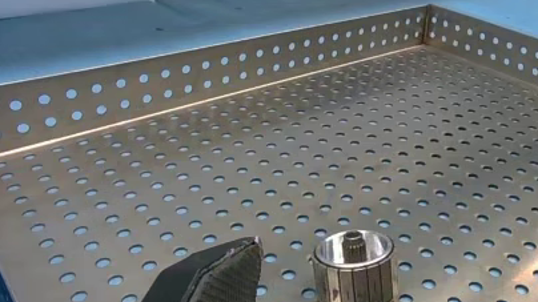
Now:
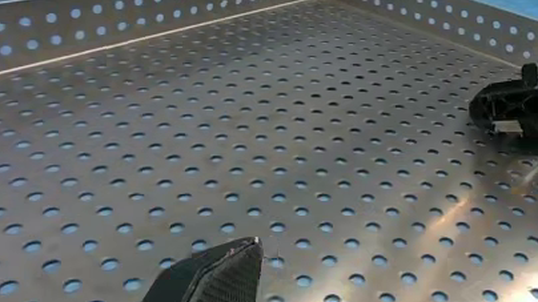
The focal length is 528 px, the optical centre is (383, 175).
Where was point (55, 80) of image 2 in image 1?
[184, 126]
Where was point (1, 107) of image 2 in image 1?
[141, 149]
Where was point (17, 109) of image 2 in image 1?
[154, 152]
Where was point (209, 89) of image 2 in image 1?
[319, 138]
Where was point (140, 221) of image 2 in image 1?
hidden
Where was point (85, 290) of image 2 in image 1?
out of view
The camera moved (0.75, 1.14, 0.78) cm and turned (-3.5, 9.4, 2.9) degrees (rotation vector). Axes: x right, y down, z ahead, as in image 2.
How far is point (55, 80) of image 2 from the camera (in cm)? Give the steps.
In image 1: (184, 126)
Lens distortion: small
Corrected for the turn = (184, 126) rotated by (3.5, -9.4, -2.9) degrees = (72, 101)
Disparity in y = 101 - 80 = 21 px
Pixels from centre = 101 - 175 = -74 px
Depth = (focal length × move down - pixels from centre × move ahead) / disparity = (528 × 1.14 - (-74) × 0.78) / 21 = (601.92 - (-57.72)) / 21 = 659.64 / 21 = 31.4 cm
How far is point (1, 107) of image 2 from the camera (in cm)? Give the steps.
In image 1: (141, 149)
Lens distortion: too large to triangulate
Depth ≈ 27.7 cm
